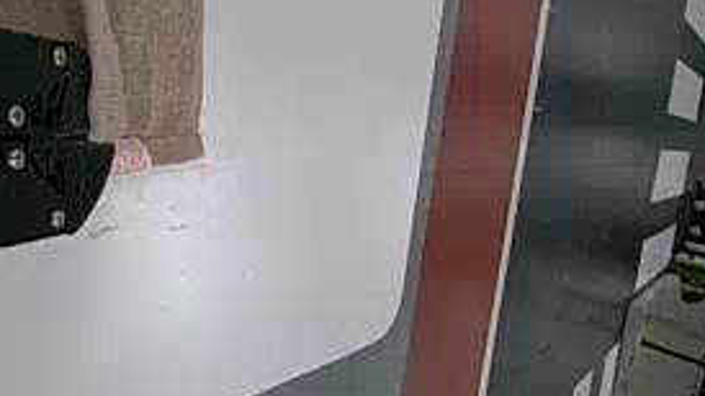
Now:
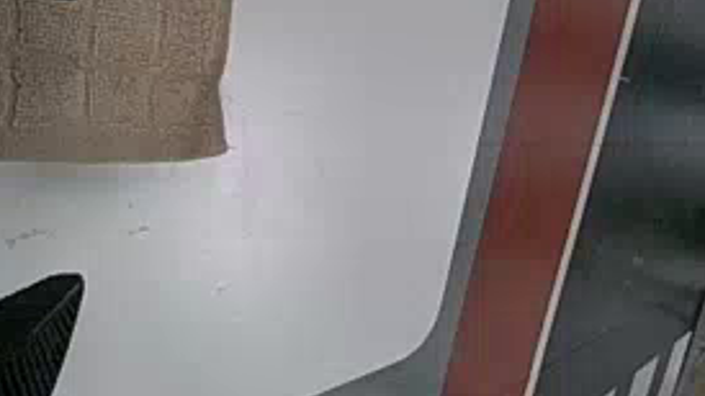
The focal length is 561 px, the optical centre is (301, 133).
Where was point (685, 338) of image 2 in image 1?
[615, 349]
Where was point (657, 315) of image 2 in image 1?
[587, 328]
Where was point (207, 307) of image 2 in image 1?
[228, 290]
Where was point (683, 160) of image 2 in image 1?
[595, 181]
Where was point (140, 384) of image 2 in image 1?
[181, 354]
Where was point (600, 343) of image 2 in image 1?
[539, 360]
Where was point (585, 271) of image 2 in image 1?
[519, 291]
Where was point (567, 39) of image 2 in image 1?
[484, 76]
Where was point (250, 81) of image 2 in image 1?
[256, 111]
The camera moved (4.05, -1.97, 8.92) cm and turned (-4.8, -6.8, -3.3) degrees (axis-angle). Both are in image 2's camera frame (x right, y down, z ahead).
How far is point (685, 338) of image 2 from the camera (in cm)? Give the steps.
Same point in image 1: (615, 349)
Lens distortion: small
With the camera's turn undone = (615, 349) rotated by (4.8, 6.8, 3.3) degrees = (685, 331)
Parallax in y = 331 − 338 = -7 px, too small to triangulate
Depth ≈ 505.2 cm
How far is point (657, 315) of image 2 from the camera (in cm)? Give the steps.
Same point in image 1: (587, 328)
Lens distortion: small
With the camera's turn undone = (587, 328) rotated by (4.8, 6.8, 3.3) degrees = (656, 307)
Parallax in y = 307 − 315 = -8 px, too small to triangulate
Depth ≈ 416.8 cm
